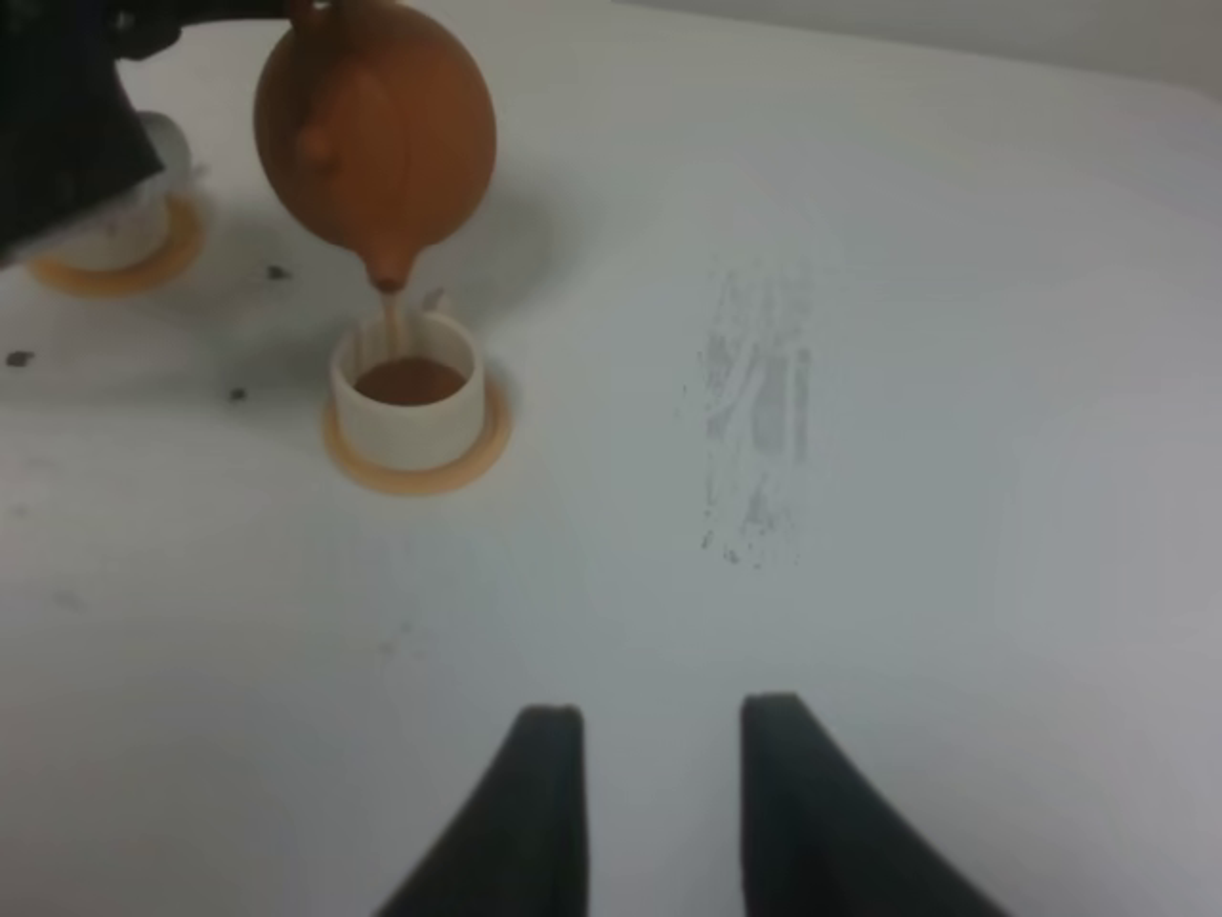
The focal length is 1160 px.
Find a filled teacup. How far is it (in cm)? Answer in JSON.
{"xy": [403, 388], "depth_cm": 45.4}
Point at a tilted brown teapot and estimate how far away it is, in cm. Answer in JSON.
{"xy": [379, 119], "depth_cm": 35.6}
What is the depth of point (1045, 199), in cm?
60.9
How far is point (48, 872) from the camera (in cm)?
34.5
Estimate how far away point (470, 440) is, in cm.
45.6
